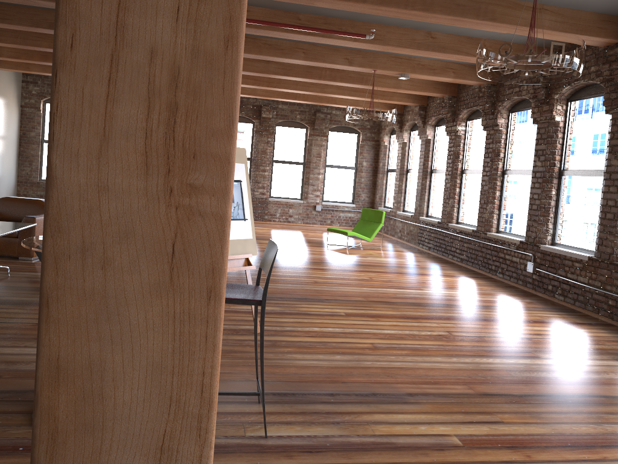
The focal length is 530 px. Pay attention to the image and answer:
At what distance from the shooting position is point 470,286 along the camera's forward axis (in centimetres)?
757

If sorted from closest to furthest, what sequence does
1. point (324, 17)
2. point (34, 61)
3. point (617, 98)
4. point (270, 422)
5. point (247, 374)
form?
point (270, 422) → point (247, 374) → point (617, 98) → point (324, 17) → point (34, 61)

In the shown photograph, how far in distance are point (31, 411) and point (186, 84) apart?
267cm

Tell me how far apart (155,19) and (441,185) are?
10722mm

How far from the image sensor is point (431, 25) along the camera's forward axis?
6773 mm

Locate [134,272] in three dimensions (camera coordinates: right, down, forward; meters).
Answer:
(-0.28, 0.11, 0.87)

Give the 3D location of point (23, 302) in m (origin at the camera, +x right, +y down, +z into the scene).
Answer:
(-2.61, 0.87, 4.89)

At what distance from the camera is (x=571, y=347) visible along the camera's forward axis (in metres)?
4.92

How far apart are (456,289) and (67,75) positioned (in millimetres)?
6982

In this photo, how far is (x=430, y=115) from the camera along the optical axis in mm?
11460

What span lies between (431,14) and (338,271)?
3.88 metres

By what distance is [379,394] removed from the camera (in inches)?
136

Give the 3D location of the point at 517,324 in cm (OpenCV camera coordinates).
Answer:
(219, 123, 562)

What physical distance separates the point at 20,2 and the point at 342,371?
568 centimetres

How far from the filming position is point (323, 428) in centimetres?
292

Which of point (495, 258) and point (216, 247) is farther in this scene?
point (495, 258)

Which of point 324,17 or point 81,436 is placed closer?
point 81,436

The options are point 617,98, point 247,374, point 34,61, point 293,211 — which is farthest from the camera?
point 293,211

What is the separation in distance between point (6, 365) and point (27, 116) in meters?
11.7

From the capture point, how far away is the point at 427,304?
6.22m

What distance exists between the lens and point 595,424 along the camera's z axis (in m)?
3.26

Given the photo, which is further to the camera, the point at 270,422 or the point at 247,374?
the point at 247,374

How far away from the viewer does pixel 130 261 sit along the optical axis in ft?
2.84
